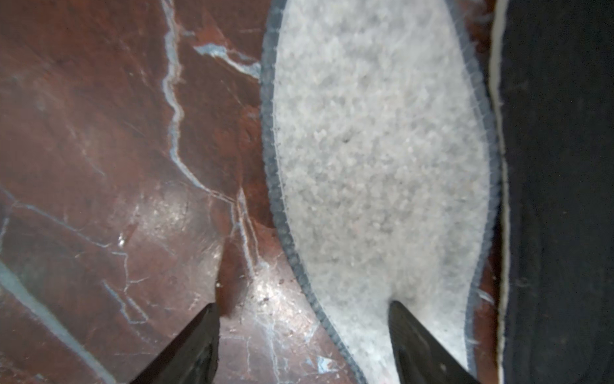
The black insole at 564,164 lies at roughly 7.8 cm from the camera.
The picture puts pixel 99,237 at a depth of 8.8 cm.
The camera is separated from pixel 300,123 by 7.3 cm.
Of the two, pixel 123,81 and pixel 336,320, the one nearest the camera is pixel 123,81.
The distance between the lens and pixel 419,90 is 7.1 cm.
